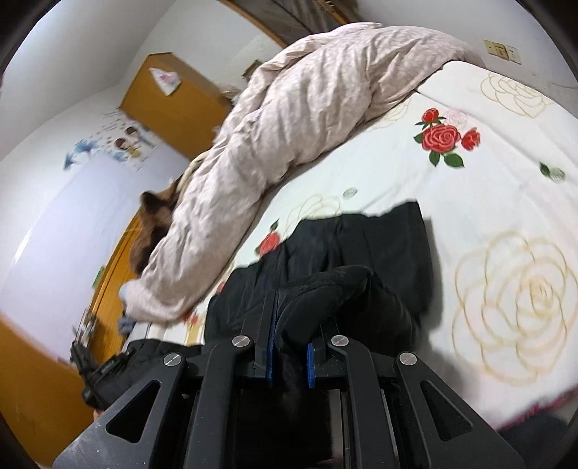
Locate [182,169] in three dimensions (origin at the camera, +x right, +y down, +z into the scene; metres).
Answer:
(-1.235, -0.865, 2.318)

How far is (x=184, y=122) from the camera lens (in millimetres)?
2080

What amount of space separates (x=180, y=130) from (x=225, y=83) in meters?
0.839

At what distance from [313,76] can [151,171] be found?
209.2 centimetres

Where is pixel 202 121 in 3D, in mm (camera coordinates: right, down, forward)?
(-962, -1359, 2101)

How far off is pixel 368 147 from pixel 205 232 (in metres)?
0.544

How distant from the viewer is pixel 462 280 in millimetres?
216

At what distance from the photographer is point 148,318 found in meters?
0.873

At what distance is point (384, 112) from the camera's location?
503mm

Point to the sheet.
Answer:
[487,202]

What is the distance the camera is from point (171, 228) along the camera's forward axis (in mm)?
738

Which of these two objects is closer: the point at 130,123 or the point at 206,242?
the point at 206,242

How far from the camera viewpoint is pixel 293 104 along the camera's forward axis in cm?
54.2

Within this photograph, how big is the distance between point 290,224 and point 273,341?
0.503 m

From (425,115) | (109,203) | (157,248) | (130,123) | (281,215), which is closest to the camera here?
(425,115)

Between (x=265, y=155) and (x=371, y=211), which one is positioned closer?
(x=371, y=211)

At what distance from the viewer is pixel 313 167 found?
2.144 feet

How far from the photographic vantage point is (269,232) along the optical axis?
64.5 cm
